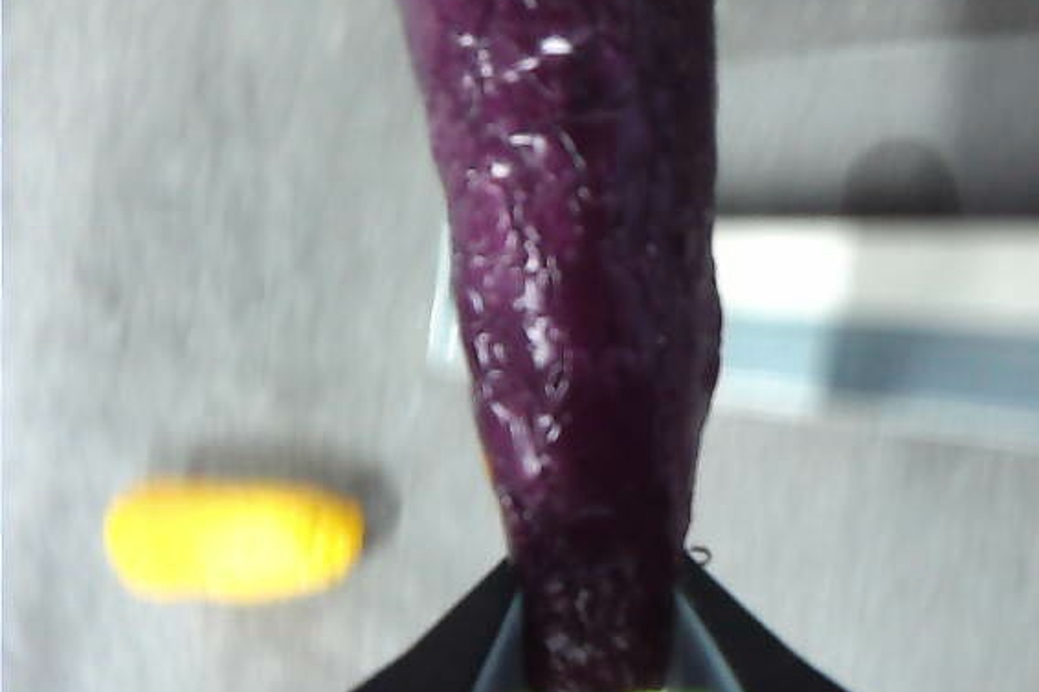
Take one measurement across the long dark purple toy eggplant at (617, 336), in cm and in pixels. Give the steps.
Actual size ≈ 3.2 cm
Edges: (464, 340), (719, 335)
Size in the image = sqrt((719 - 464)^2 + (340 - 335)^2) = 255 px
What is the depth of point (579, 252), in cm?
9.0
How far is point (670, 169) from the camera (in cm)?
9.1
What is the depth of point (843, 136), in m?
0.237
